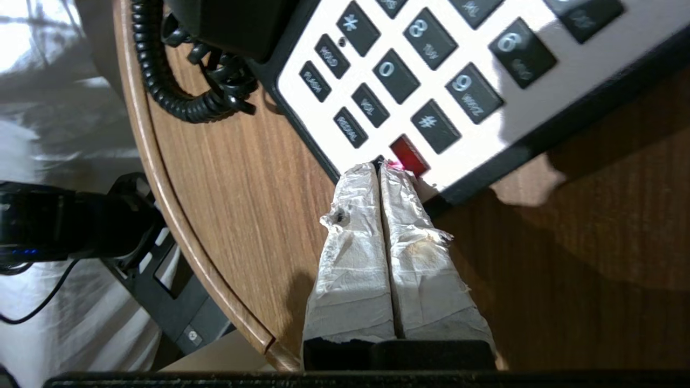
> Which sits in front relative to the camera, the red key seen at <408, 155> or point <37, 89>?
The red key seen at <408, 155>.
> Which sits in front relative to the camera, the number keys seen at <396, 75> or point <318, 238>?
The number keys seen at <396, 75>.
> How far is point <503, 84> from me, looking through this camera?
9.0 centimeters.
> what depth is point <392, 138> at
11.8 centimeters.
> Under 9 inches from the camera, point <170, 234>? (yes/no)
No.
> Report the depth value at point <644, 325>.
12.4 centimeters.
